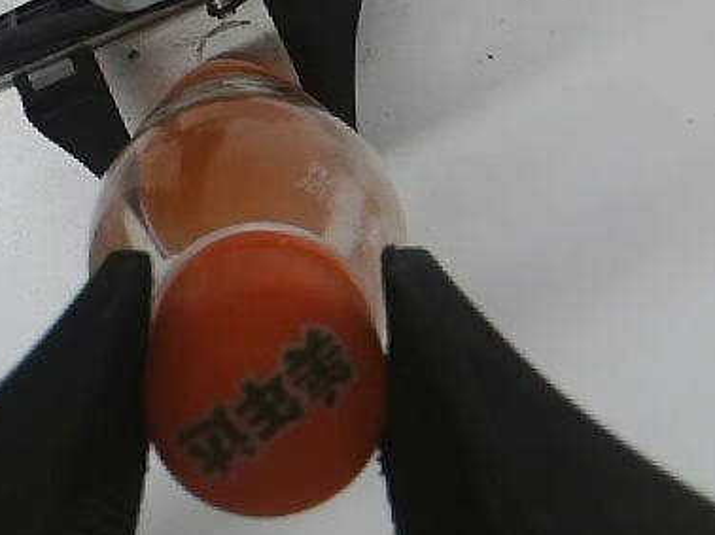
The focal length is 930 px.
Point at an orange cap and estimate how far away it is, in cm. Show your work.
Position in the image: (267, 382)
Edges: (266, 231), (266, 515)
Apparent span = 515 - 231 = 284 px
Physical span ~ 3.2 cm
Distance from the camera = focal length * physical span / apparent span = 930 * 3.2 / 284 = 10.5 cm
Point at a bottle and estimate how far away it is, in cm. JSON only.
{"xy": [260, 205], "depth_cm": 13.5}
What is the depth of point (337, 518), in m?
0.357
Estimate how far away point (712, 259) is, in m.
0.356
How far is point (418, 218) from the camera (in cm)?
34.8
